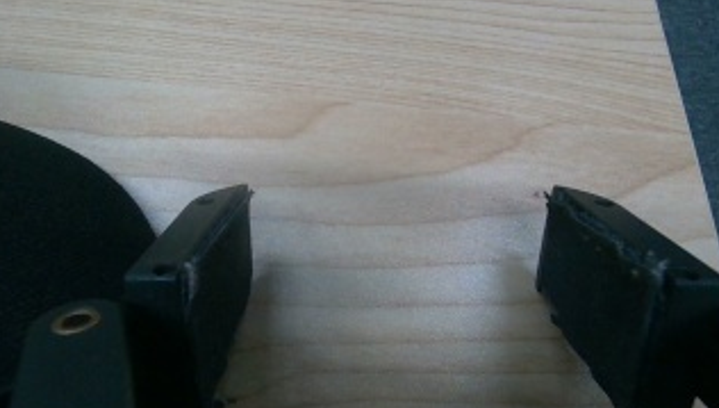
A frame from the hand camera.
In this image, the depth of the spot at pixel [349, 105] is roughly 133 millimetres.
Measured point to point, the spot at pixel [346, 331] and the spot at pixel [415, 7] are 101 millimetres apart.
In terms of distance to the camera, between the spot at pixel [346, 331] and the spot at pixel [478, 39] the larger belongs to the spot at pixel [478, 39].
